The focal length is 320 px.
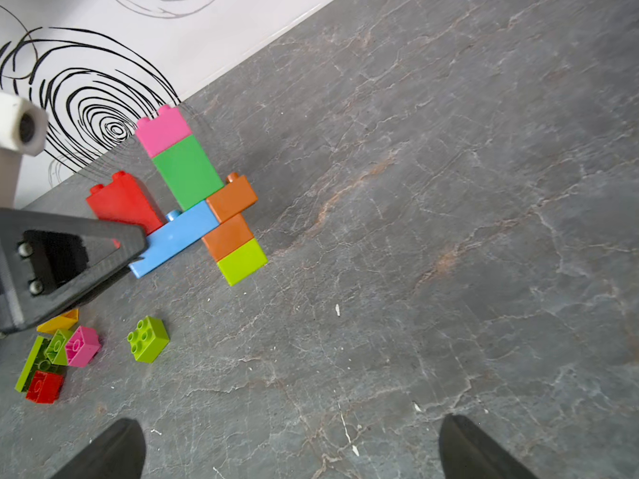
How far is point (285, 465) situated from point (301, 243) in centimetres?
16.5

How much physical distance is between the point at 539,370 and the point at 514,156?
136 mm

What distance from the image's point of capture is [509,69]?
0.900ft

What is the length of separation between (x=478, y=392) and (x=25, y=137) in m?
0.327

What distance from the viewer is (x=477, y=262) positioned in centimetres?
22.5

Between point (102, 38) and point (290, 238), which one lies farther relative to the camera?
point (102, 38)

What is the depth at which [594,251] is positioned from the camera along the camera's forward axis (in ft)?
0.659

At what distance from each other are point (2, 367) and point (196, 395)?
435 mm

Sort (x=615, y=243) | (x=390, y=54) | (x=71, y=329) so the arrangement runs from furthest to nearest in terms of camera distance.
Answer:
(x=71, y=329), (x=390, y=54), (x=615, y=243)

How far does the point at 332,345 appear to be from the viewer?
0.800 ft

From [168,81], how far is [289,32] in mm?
210

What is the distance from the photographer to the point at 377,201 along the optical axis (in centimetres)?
27.7

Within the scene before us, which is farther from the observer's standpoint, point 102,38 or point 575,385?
point 102,38

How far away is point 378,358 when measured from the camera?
0.226 metres

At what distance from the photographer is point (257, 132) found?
0.391 m

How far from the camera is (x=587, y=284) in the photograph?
0.196 metres

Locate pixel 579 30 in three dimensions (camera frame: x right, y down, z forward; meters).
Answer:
(0.192, -0.144, 0.262)

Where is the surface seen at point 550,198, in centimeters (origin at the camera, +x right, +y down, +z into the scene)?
(14.8, -2.5, 22.3)

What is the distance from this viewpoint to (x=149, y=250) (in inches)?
8.14

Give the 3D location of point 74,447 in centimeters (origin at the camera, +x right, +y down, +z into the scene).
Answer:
(-27.2, 21.5, 32.1)

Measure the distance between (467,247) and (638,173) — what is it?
0.322 feet

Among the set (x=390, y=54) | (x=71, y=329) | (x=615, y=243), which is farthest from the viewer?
(x=71, y=329)

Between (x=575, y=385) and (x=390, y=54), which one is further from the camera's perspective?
(x=390, y=54)
